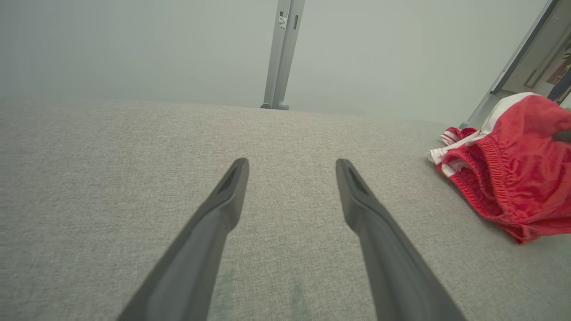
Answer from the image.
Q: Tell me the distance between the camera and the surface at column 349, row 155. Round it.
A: roughly 12 inches
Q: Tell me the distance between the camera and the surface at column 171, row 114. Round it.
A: roughly 12 inches
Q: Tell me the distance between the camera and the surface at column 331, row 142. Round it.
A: roughly 12 inches
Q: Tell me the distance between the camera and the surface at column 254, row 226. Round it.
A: roughly 7 inches
